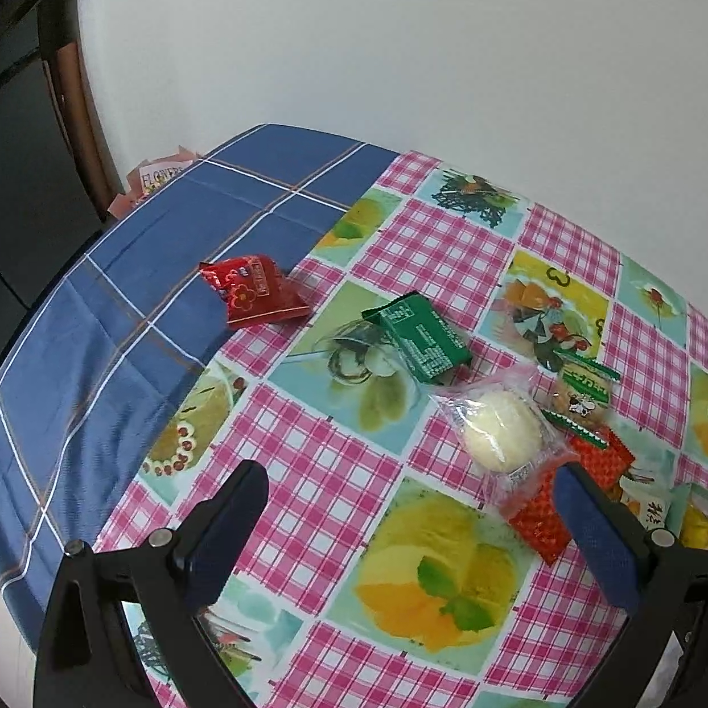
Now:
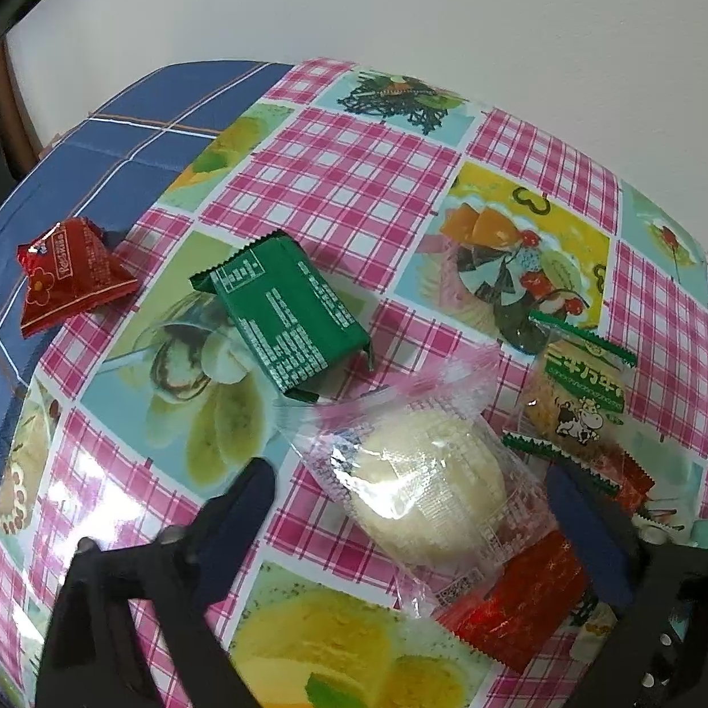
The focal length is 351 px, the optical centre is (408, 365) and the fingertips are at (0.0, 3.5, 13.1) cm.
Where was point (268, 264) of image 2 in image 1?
[415, 310]
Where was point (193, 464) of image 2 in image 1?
[363, 419]
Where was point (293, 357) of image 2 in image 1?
[435, 360]
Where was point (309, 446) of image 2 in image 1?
[438, 409]
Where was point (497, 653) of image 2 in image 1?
[536, 548]
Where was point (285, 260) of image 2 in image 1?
[424, 309]
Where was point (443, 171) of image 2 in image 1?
[504, 256]
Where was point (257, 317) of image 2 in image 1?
[413, 338]
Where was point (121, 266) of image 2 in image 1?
[298, 295]
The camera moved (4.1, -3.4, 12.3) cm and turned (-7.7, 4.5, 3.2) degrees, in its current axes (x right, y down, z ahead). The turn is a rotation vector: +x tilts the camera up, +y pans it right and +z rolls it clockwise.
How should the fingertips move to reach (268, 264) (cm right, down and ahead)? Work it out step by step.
Same point in image 1: (415, 310)
Lens distortion: too large to triangulate
Estimated depth ≈ 13.7 cm
Right of the camera ≈ -6.0 cm
Down from the camera ≈ -4.3 cm
From the fingertips = (right, down, depth) - fingertips = (-6.0, -4.3, 13.7) - (0.0, 3.5, 13.1) = (-6.0, -7.8, 0.6) cm
Between the fingers? no
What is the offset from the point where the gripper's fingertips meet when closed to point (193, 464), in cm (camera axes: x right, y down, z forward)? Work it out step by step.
Same point in image 1: (363, 419)
Lens distortion: too large to triangulate
Estimated depth ≈ 12.6 cm
Right of the camera ≈ -9.2 cm
Down from the camera ≈ 4.2 cm
From the fingertips = (right, down, depth) - fingertips = (-9.2, 4.2, 12.6) - (0.0, 3.5, 13.1) = (-9.2, 0.7, -0.5) cm
Between the fingers? no
